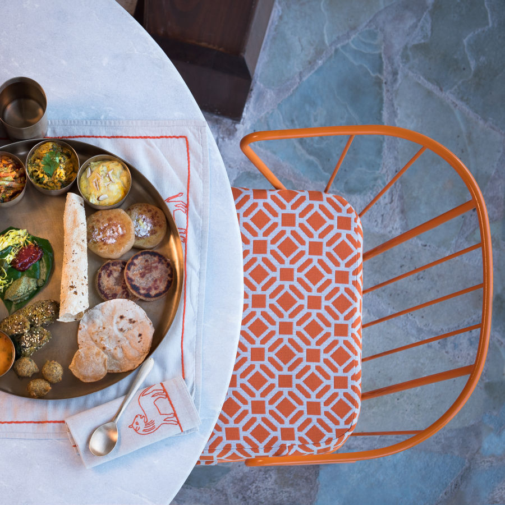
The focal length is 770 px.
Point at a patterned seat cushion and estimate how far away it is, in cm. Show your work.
Location: (293, 327)
Edges: (280, 455), (309, 192)
Span in pixels = √((309 - 280)² + (455 - 192)²) = 265 px
True span ≈ 42.9 cm
Distance from the camera = focal length · true span / span in pixels = 770 · 42.9 / 265 = 124.7 cm
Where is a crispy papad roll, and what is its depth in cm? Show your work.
Location: (73, 262)
Edges: (72, 320), (74, 193)
Span in pixels = √((74 - 72)² + (320 - 193)²) = 127 px
True span ≈ 16.8 cm
Distance from the camera = focal length · true span / span in pixels = 770 · 16.8 / 127 = 101.9 cm
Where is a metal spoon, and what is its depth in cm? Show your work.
Location: (110, 428)
Edges: (95, 455), (152, 358)
Span in pixels = √((152 - 95)² + (455 - 358)²) = 113 px
True span ≈ 14.6 cm
Distance from the camera = focal length · true span / span in pixels = 770 · 14.6 / 113 = 99.5 cm
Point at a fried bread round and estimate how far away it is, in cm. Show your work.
Location: (118, 333)
Edges: (86, 312), (147, 353)
Span in pixels = √((147 - 86)² + (353 - 312)²) = 73 px
True span ≈ 9.8 cm
Distance from the camera = focal length · true span / span in pixels = 770 · 9.8 / 73 = 103.4 cm
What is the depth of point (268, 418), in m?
1.225
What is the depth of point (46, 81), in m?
1.087
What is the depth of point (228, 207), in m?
1.085
